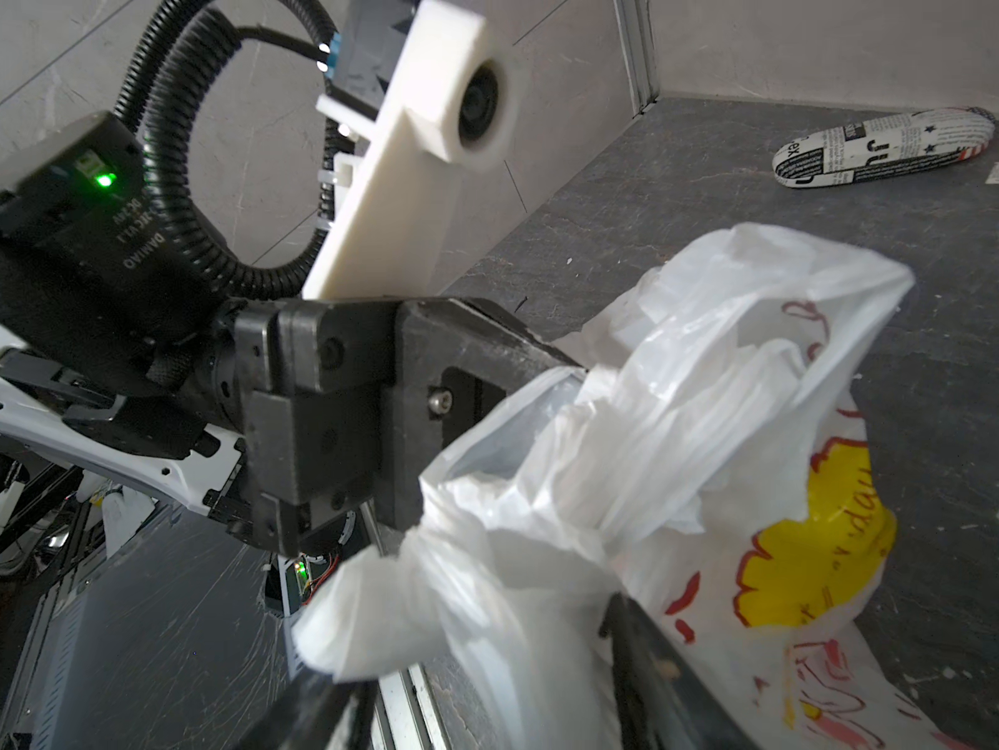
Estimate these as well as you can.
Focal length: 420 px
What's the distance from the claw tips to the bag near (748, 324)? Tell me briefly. Right now, the bag near (748, 324) is 8.0 cm from the gripper tips.
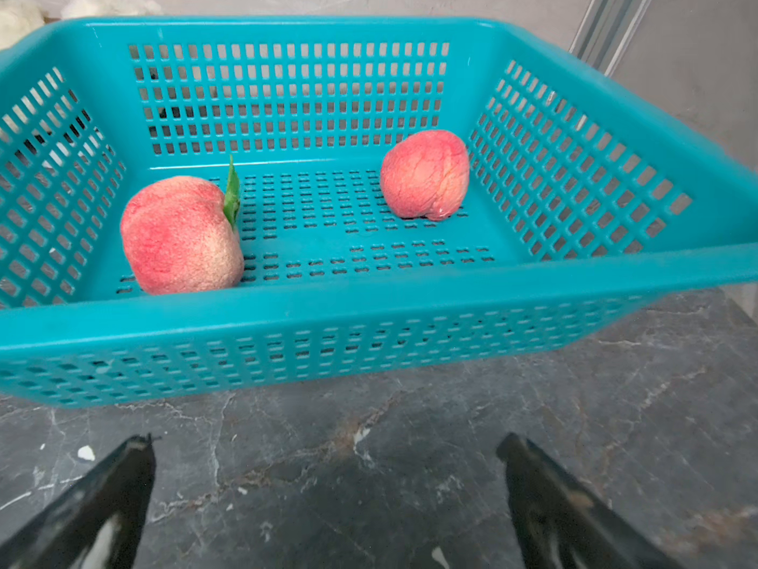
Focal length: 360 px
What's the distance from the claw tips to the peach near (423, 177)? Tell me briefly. Right now, the peach near (423, 177) is 18.3 cm from the gripper tips.
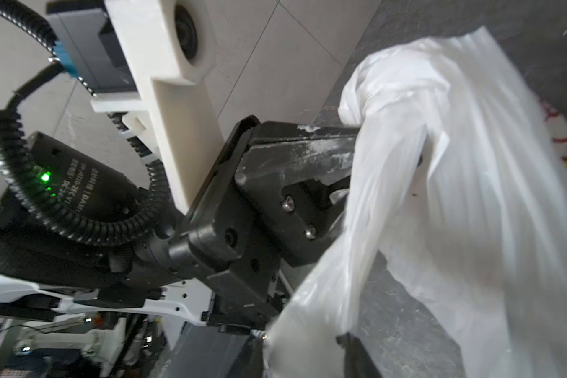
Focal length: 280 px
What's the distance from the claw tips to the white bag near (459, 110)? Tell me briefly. Right now, the white bag near (459, 110) is 8.3 cm from the gripper tips.
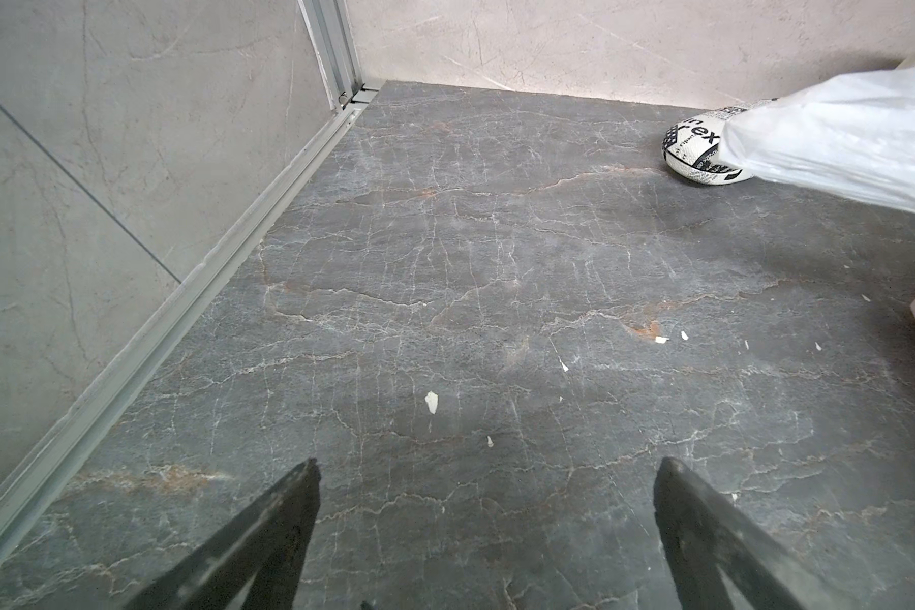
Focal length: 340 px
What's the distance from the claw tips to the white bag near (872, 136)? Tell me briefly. Right now, the white bag near (872, 136) is 21.9 cm from the gripper tips.
